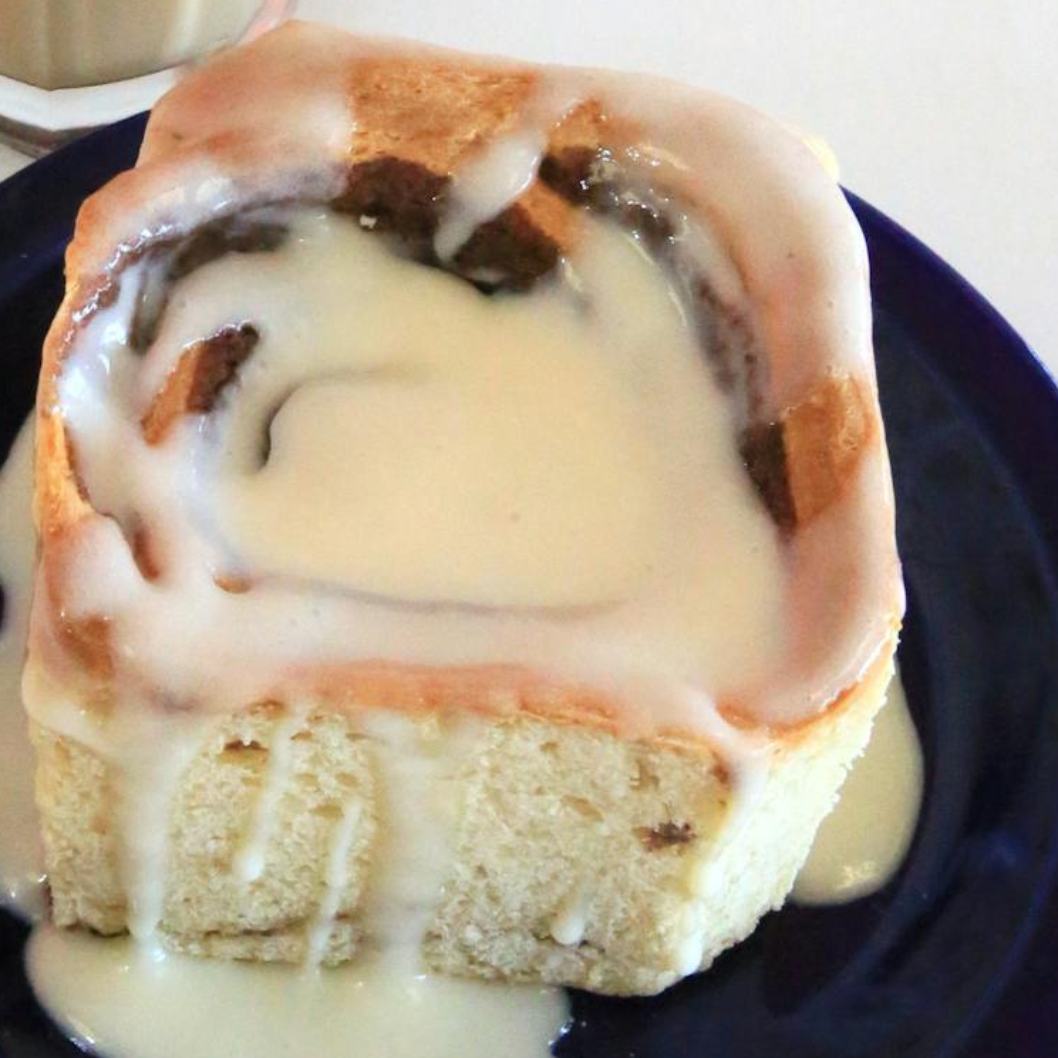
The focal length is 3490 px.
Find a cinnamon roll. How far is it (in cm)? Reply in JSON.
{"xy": [452, 522], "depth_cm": 43.7}
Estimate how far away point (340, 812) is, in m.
0.433
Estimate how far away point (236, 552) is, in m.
0.434
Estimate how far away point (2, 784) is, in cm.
45.5
